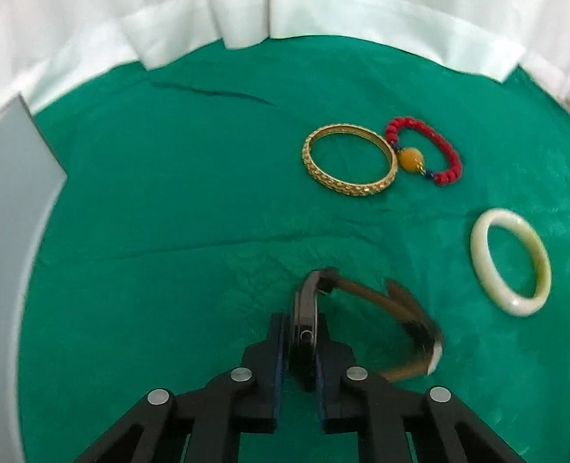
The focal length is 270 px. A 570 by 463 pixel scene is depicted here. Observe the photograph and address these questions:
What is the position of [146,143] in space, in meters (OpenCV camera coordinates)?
(-0.116, -0.075, 0.197)

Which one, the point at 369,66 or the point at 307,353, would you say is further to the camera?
the point at 369,66

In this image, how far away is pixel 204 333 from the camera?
12.0 centimetres

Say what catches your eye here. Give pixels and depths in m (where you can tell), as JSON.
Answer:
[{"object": "green cloth", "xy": [175, 208], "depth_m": 0.160}, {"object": "white bangle", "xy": [517, 309]}, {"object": "gold bangle", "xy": [342, 184]}, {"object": "red bead bracelet", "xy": [447, 151]}, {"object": "watch", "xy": [370, 297], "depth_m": 0.111}]

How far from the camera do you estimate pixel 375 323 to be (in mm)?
122

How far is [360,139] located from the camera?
0.19m

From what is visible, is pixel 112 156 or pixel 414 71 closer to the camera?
pixel 112 156

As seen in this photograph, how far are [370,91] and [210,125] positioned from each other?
0.511ft

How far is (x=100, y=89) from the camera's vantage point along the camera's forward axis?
0.888 feet

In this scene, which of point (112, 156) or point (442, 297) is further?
point (112, 156)

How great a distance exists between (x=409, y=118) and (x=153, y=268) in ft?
0.74

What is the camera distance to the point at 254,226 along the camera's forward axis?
15.2cm

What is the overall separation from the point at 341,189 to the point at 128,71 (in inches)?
13.88

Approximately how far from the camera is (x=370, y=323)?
0.12 m

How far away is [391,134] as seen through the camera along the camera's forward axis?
0.19 m

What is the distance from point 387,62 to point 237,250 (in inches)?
12.15

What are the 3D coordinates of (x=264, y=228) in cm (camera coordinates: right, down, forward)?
(-1.1, -0.2, 15.1)

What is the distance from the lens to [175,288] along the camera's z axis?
13.3 cm
